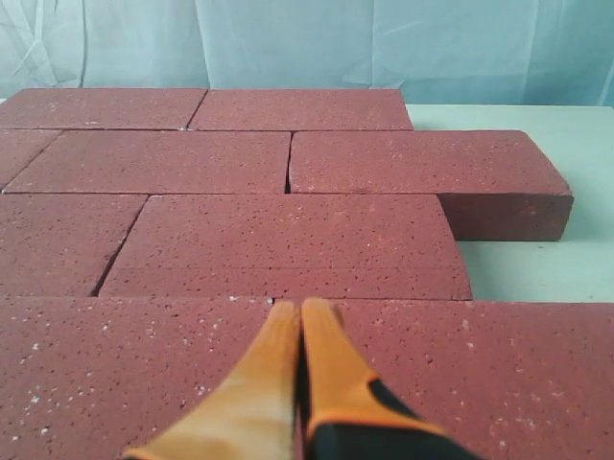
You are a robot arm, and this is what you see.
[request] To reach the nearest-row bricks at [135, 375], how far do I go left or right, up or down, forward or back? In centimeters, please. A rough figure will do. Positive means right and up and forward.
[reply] -9, -10, +10
